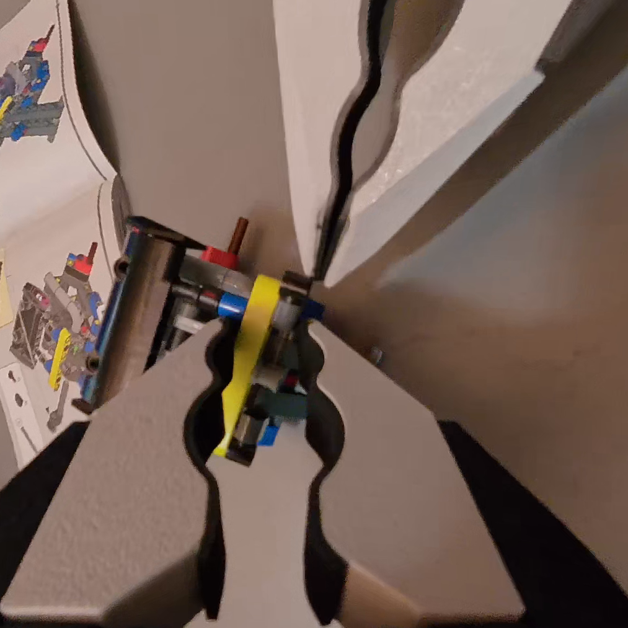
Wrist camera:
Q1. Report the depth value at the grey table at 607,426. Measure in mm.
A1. 165 millimeters.

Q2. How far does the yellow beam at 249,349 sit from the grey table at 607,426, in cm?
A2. 11.6 centimeters.

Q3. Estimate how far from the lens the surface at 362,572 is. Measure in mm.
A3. 65 millimeters.

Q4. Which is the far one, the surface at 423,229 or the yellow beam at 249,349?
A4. The surface at 423,229.

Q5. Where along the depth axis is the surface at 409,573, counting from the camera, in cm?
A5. 6.6 centimeters.

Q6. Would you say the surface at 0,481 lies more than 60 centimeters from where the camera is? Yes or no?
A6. No.

